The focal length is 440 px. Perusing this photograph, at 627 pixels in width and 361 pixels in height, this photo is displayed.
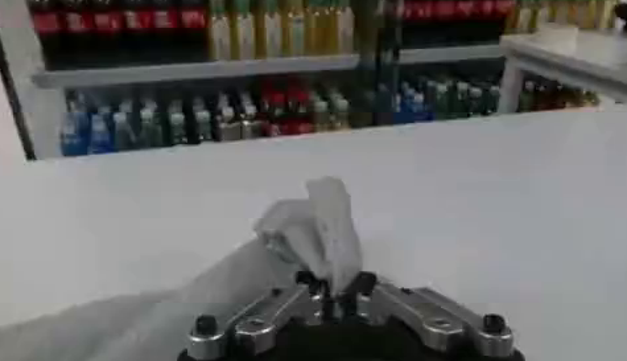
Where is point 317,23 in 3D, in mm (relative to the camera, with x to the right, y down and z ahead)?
(11, -456, 1253)

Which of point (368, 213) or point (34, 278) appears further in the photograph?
point (368, 213)

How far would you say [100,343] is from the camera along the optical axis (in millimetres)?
247

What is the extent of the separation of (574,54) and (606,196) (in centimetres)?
76.1

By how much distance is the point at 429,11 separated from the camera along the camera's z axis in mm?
1324

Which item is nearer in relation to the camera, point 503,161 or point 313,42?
point 503,161

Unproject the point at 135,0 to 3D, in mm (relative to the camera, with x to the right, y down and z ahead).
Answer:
(-459, -462, 1103)

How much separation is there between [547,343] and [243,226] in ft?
0.78

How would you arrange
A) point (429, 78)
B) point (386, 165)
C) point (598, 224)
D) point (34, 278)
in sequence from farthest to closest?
1. point (429, 78)
2. point (386, 165)
3. point (598, 224)
4. point (34, 278)

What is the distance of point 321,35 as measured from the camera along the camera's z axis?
4.171 ft

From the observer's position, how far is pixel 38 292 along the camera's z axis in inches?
11.93

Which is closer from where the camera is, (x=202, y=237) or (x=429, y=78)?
(x=202, y=237)

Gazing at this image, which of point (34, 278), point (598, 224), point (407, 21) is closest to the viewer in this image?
point (34, 278)

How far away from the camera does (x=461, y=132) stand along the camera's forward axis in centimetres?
57.2

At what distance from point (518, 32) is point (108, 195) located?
1436 millimetres

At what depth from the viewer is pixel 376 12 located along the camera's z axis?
45.95 inches

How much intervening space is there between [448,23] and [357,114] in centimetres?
40.7

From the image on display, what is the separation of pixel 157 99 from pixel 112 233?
3.549ft

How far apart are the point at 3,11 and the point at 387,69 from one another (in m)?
0.96

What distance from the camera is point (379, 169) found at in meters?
0.47

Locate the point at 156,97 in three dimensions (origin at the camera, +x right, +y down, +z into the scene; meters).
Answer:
(-0.498, -0.264, 1.368)

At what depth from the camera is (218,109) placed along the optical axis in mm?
1351

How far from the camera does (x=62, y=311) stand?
10.51 inches
